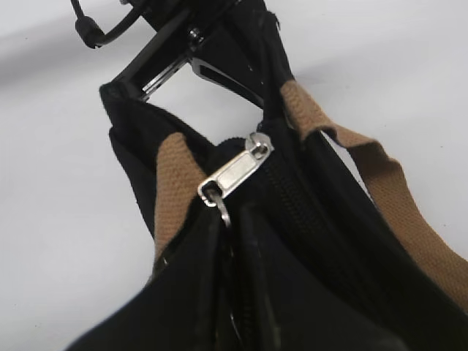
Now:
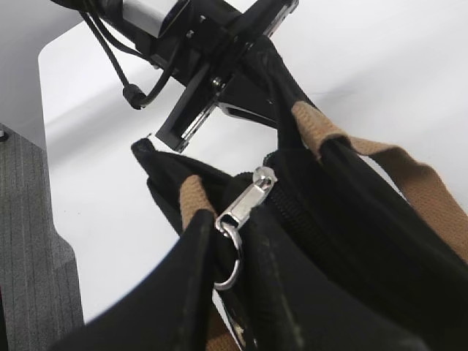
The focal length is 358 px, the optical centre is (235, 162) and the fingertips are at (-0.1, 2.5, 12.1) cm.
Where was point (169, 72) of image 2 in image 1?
[140, 9]
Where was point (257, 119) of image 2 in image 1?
[230, 86]
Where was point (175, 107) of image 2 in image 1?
[141, 54]
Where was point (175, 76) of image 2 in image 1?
[145, 16]
